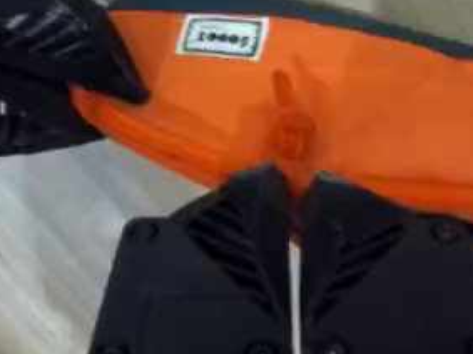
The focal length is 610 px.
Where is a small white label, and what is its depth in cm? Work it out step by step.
Position in the image: (221, 35)
Opposite edges: (182, 32), (264, 40)
Size in pixels = √((264 - 182)² + (40 - 32)²) = 82 px
True size ≈ 3.5 cm
Distance from the camera = focal length · true size / size in pixels = 610 · 3.5 / 82 = 26.0 cm
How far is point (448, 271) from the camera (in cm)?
12.6
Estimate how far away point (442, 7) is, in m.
0.28
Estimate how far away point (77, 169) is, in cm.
34.2
